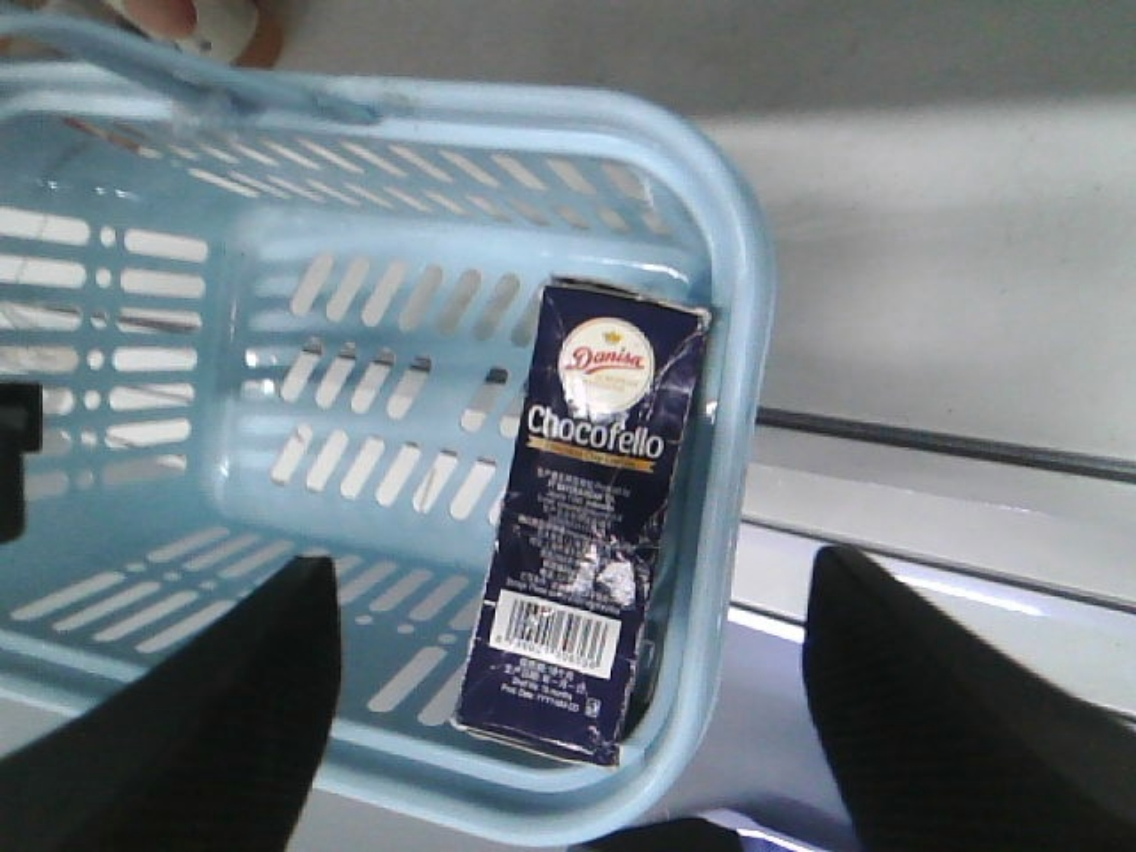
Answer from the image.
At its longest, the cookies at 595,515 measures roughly 11 cm.
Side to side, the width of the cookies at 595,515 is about 4 cm.
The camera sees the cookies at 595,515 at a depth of 21 cm.
